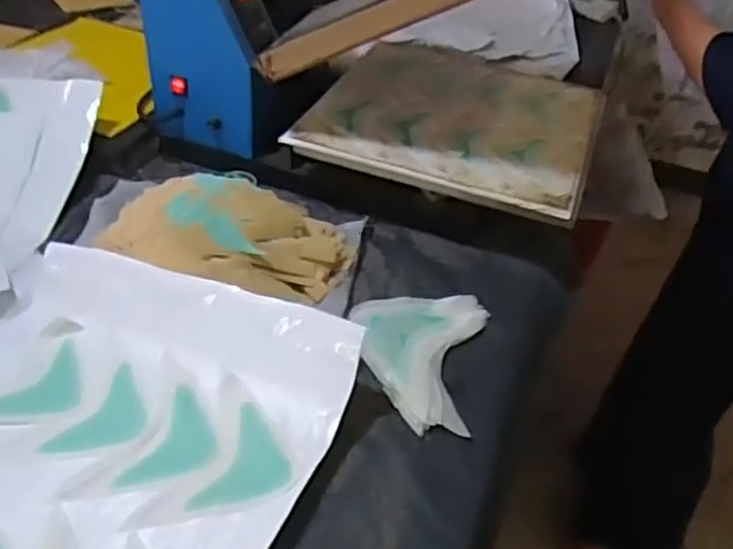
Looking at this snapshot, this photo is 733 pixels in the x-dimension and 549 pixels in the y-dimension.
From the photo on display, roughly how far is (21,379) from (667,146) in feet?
8.149

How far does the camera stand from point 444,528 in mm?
640

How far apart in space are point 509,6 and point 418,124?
28.61 inches

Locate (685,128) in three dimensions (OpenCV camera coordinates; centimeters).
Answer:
(115.5, -52.9, 253.6)

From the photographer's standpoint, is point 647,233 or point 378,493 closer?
point 378,493

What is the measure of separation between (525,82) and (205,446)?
75.0 centimetres

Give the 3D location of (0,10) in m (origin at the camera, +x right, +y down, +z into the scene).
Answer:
(-0.770, -0.556, 1.469)

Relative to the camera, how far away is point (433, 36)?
147.8 cm

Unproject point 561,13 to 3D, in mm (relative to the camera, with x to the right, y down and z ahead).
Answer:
(432, -580, 1554)

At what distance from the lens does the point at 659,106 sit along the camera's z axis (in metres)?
2.541

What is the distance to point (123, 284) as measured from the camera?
0.769 meters

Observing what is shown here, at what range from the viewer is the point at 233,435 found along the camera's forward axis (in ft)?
2.225

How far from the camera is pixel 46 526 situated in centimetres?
60.4

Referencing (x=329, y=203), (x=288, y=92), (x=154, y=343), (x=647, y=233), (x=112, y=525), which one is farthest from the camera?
(x=647, y=233)

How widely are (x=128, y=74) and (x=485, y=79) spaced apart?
578mm

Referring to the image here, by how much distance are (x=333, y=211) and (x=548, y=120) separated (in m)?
0.343

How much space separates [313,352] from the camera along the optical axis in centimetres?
70.6

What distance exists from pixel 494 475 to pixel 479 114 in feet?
1.757

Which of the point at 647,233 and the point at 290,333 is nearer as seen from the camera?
the point at 290,333

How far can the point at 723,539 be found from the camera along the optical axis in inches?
60.52

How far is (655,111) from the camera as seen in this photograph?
257.4 cm

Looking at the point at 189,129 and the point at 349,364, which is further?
the point at 189,129

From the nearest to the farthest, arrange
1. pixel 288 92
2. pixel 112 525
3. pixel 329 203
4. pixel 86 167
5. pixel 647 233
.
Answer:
pixel 112 525
pixel 86 167
pixel 329 203
pixel 288 92
pixel 647 233
